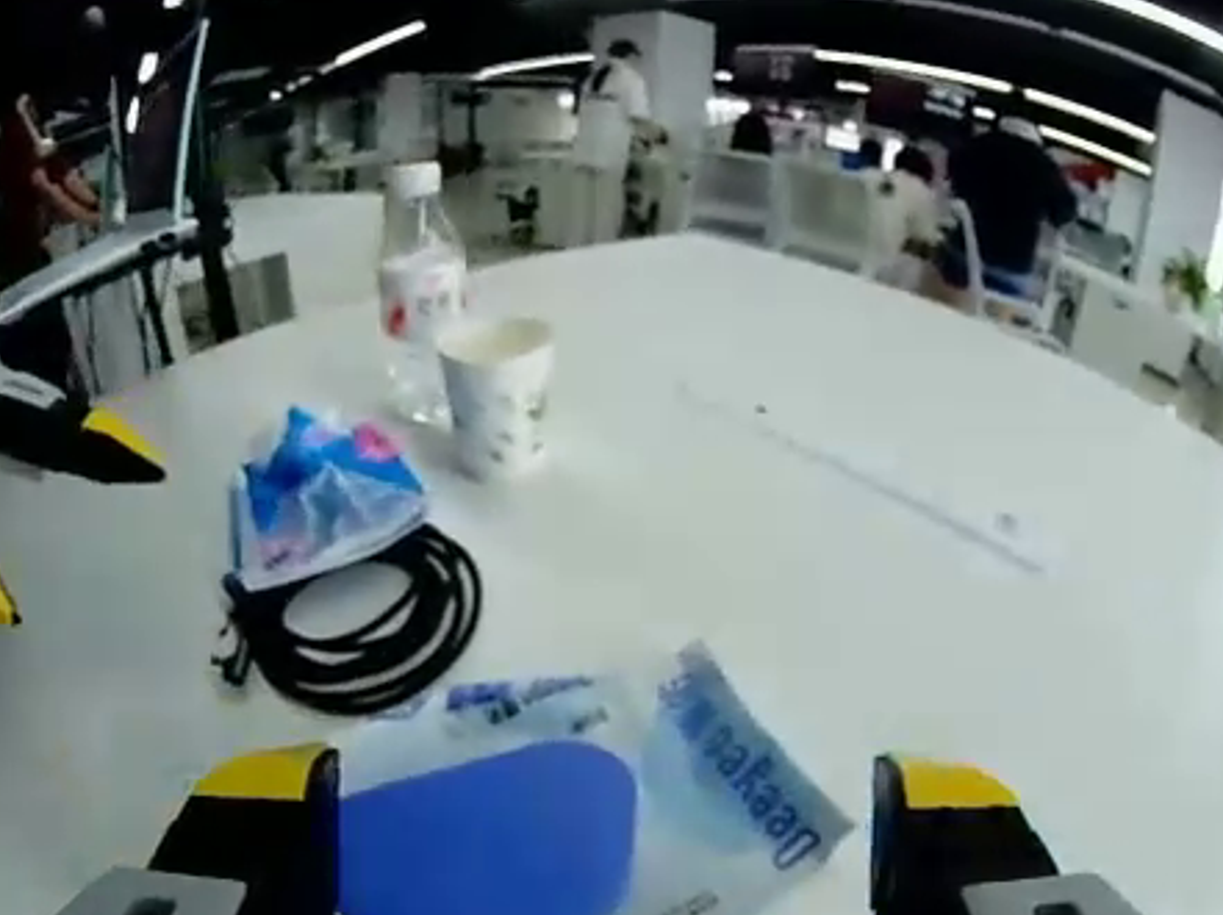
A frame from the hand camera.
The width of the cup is 5.1 centimeters.
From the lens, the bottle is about 33.3 centimeters away.
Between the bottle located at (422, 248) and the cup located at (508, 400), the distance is 12.4 centimeters.
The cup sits 30.6 centimeters from the camera.
